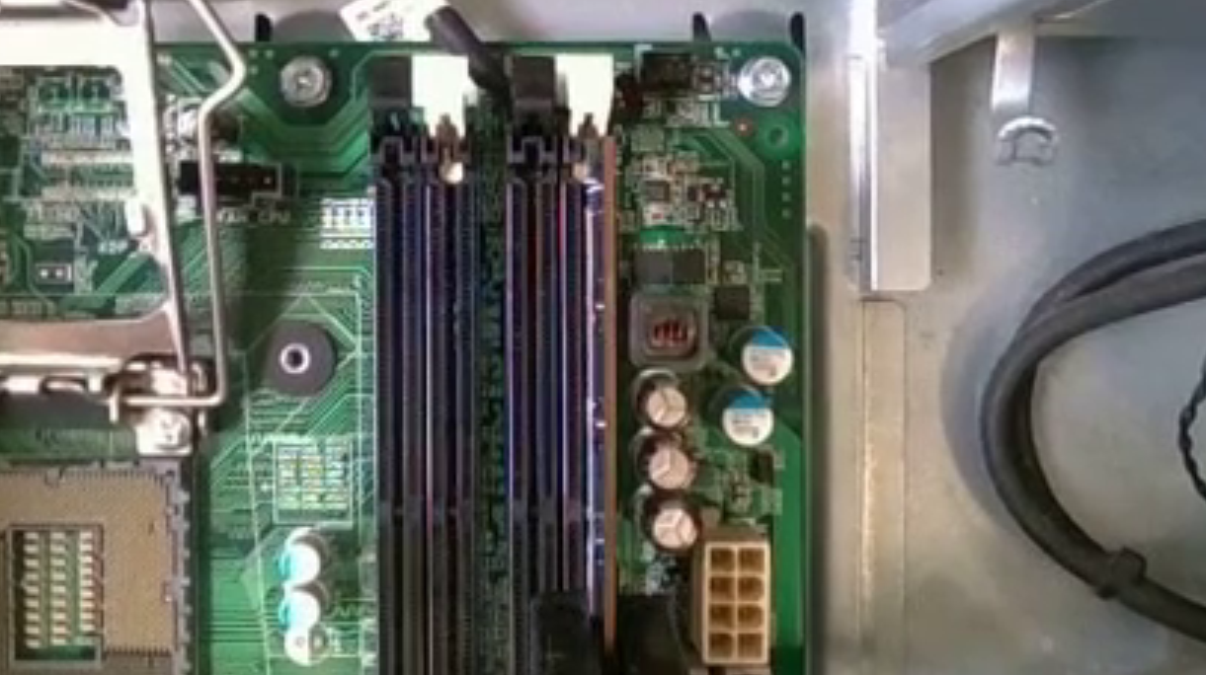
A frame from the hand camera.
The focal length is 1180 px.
Input: In a list sorted by decreasing x-coordinate, would an object exactly at the image centre come after or before the open processor socket?
(a) after (b) before
Output: b
Input: After a left-right flip of the picture, where would the white connector sit relative to the open processor socket: right or left?
(a) left (b) right
Output: a
Input: Which of the capacitors or the open processor socket sits with a smaller gap to the image's upper border?
(a) the open processor socket (b) the capacitors
Output: b
